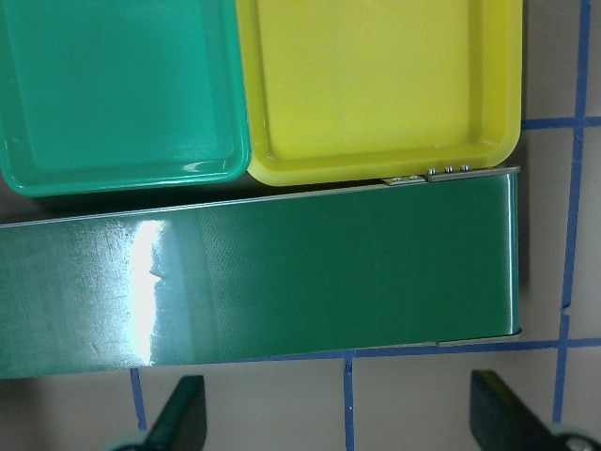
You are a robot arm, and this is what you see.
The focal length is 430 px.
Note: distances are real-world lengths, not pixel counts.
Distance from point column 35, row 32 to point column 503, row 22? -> 44.3 centimetres
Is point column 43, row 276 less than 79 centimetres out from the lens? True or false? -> true
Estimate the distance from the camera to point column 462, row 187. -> 38.2 centimetres
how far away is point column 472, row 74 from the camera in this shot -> 42.1 centimetres
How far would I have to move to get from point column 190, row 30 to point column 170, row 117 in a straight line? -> 8.5 centimetres
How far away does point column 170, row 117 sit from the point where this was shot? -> 43.3 centimetres
